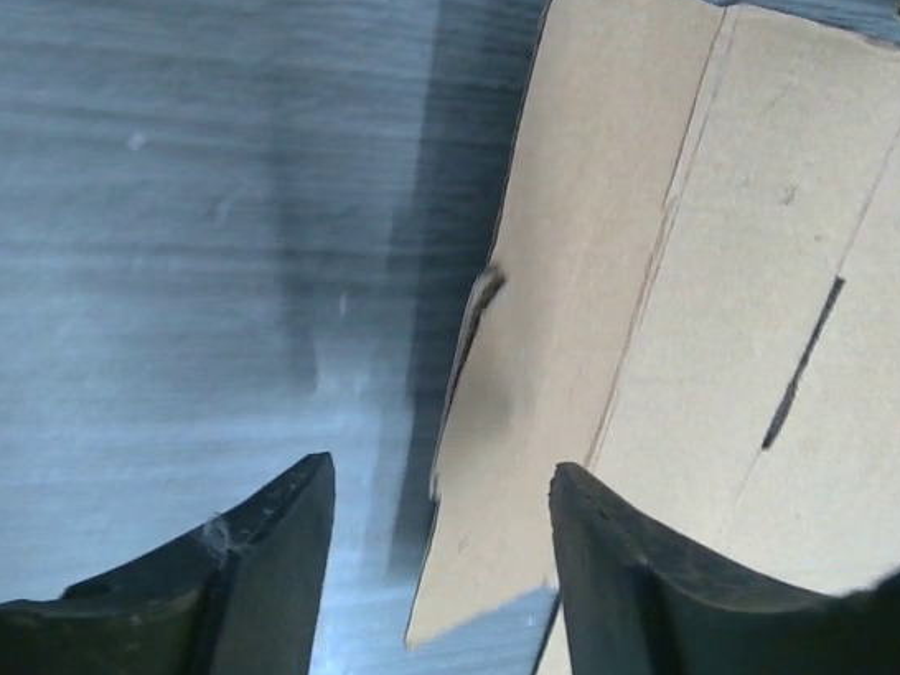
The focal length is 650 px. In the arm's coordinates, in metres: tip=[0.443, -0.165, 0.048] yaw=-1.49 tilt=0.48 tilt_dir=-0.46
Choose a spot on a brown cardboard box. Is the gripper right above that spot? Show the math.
Brown cardboard box: at (739, 185)
Where the gripper would land: (408, 404)
Error right in the image ≈ 0.089 m
Error up in the image ≈ 0.055 m
Image right, in the arm's axes = (cos(yaw), sin(yaw)) = (cos(-1.49), sin(-1.49)) = (0.081, -0.997)
Image up, in the arm's axes = (-sin(yaw), cos(yaw)) = (0.997, 0.081)
Move = error right × image right + error up × image up = 0.089 × (0.081, -0.997) + 0.055 × (0.997, 0.081) = (0.062, -0.084) m
Goal = tip + move = (0.443, -0.165) + (0.062, -0.084) = (0.505, -0.249) m
Length of the move = √(0.062² + (-0.084)²) = 0.104 m
Lined up (within 0.02 m)? 0.104 ≥ 0.02, so no
